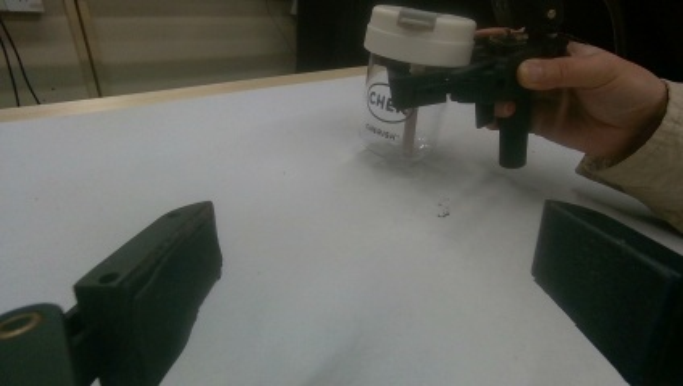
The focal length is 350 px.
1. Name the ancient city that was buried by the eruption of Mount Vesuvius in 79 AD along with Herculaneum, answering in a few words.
Pompeii
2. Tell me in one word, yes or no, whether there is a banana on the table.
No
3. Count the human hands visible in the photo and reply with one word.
One
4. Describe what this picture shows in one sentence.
A person's hand holds a black gripper-like device against a clear container with a white lid on a pale table, with two dark gripper fingers in the foreground.
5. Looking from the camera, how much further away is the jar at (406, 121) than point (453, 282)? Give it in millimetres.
70 millimetres.
